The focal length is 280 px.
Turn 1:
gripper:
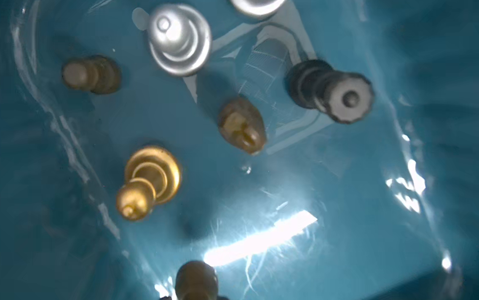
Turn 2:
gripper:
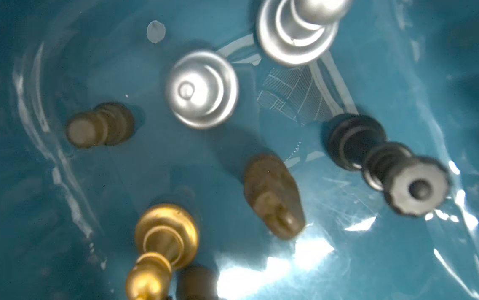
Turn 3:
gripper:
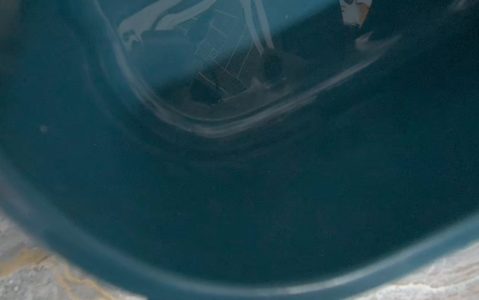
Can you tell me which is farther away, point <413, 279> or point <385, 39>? Point <413, 279>
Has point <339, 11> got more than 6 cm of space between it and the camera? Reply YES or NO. YES
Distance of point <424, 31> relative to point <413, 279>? 10.4 cm
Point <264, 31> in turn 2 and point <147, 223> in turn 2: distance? 7.4 cm
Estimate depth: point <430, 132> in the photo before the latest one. 10.5 cm
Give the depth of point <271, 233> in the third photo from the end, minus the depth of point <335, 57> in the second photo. 3.5 cm
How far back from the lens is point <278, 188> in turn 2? 7.6 cm
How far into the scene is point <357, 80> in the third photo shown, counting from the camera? 10.4 cm
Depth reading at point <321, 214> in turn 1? 13.4 cm
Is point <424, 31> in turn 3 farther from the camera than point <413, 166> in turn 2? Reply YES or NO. YES
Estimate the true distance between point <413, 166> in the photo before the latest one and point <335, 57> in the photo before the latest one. 4.5 cm
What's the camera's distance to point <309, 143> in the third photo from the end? 12.7 cm
